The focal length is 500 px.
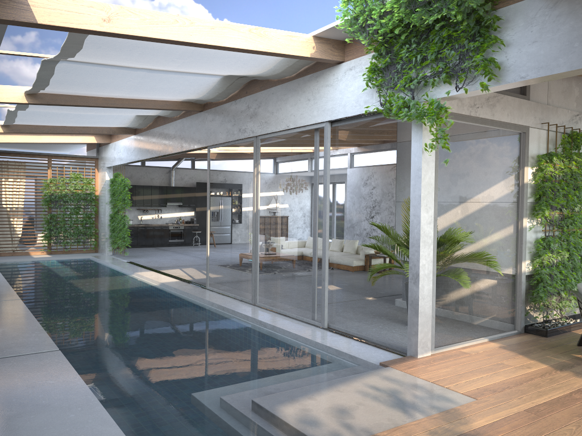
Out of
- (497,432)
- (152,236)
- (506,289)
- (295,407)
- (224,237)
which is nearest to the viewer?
(497,432)

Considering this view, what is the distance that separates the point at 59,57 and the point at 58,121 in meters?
6.03

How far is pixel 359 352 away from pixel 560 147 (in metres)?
3.81

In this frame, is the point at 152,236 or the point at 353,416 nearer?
the point at 353,416

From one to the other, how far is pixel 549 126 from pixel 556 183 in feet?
2.66

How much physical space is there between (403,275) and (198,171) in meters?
15.6

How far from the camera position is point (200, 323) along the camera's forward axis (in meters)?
7.14

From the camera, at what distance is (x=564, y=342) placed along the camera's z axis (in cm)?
605

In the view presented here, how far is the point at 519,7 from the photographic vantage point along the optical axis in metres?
4.38

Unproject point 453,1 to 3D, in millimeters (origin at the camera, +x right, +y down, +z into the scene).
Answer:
(1437, -1915, 4464)

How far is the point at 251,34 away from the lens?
5568 mm

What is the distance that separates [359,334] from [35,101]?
629cm

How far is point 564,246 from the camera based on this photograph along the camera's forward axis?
6.62m

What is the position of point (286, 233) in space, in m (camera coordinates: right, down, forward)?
(-0.07, 0.23, 7.42)

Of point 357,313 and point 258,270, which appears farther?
point 258,270

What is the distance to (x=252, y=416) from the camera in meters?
4.02

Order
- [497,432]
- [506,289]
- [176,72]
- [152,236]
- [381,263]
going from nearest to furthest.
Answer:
1. [497,432]
2. [381,263]
3. [506,289]
4. [176,72]
5. [152,236]

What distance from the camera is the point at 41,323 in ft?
23.0

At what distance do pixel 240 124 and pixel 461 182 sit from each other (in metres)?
4.13

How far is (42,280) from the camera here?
10792 millimetres

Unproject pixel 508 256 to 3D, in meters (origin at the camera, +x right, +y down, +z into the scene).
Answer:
(2.73, 0.48, 6.32)

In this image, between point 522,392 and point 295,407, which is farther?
point 522,392

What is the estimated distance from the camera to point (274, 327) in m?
6.82
